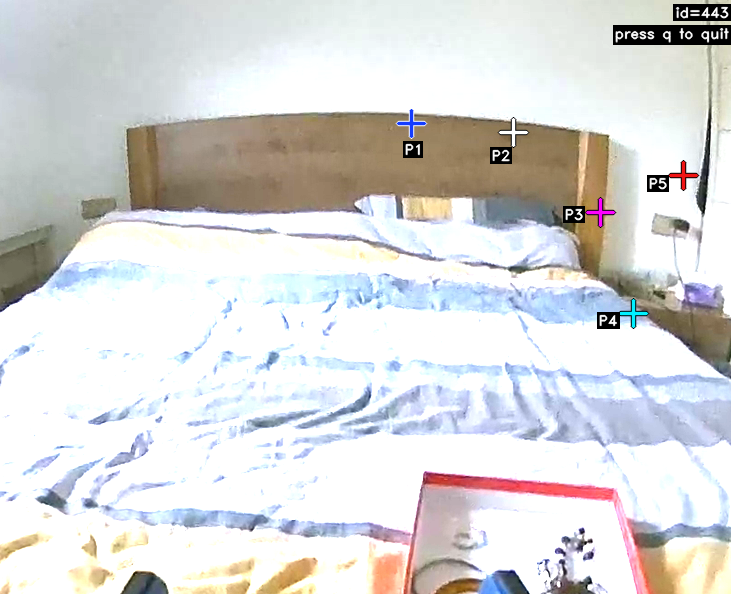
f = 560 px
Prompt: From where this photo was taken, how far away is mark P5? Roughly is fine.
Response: It's roughly 2.0 metres from the lens.

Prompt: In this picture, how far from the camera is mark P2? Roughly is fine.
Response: Somewhere near 2.0 metres.

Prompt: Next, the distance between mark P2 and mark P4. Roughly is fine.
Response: Close to 1.0 metres.

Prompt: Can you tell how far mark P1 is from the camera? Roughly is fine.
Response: Mark P1 sits about 2.0 metres away.

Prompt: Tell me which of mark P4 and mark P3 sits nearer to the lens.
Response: Going with mark P4.

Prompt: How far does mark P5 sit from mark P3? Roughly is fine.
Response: Around 0.5 metres, point to point.

